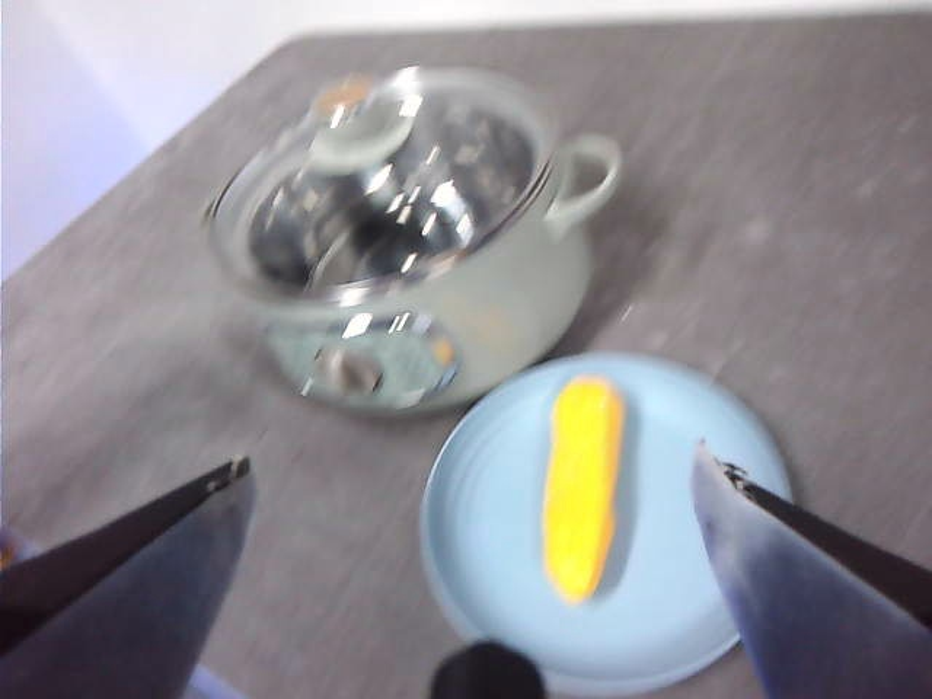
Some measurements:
| the corn camera distance | 357 mm |
| the corn est. width | 38 mm |
| the steamer depth estimate | 361 mm |
| longest extent of the corn | 130 mm |
| viewer distance to the plate | 378 mm |
